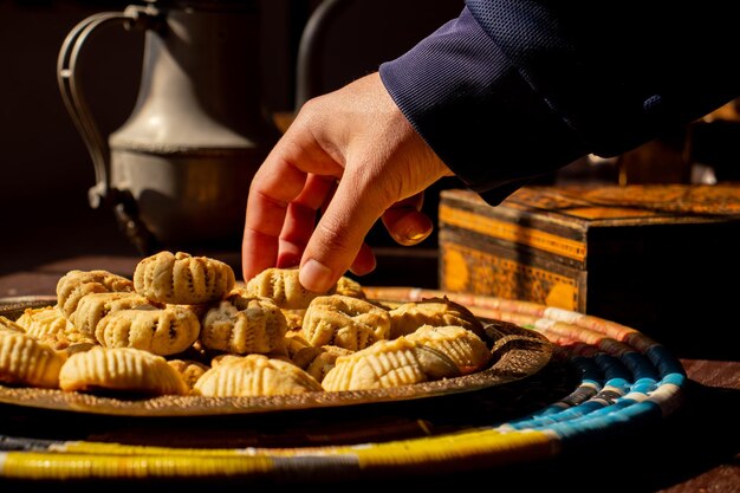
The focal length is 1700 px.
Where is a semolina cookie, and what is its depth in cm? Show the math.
Pixel: (389, 367)
Edge pixels: (326, 374), (450, 359)
Size in the image = √((450 - 326)² + (374 - 359)²) = 125 px
Real size ≈ 6.1 cm
Depth = focal length × real size / size in the image = 1700 × 6.1 / 125 = 83.0 cm
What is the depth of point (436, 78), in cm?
89.6
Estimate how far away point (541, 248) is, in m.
1.237
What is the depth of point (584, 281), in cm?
116.9
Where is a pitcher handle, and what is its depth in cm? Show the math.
Pixel: (78, 96)
Edge pixels: (90, 205), (102, 13)
Size in the image = √((102 - 90)² + (205 - 13)²) = 192 px
Real size ≈ 16.6 cm
Depth = focal length × real size / size in the image = 1700 × 16.6 / 192 = 147.0 cm
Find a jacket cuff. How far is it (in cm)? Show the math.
Pixel: (479, 111)
Edge pixels: (410, 50), (545, 173)
Size in the image = √((545 - 410)² + (173 - 50)²) = 183 px
Real size ≈ 9.7 cm
Depth = focal length × real size / size in the image = 1700 × 9.7 / 183 = 90.1 cm
